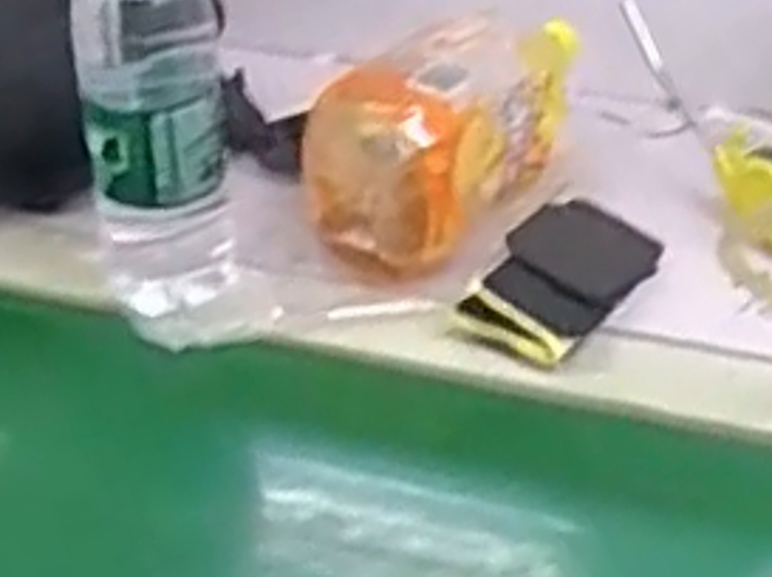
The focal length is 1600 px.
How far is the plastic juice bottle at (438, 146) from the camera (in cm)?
83.0
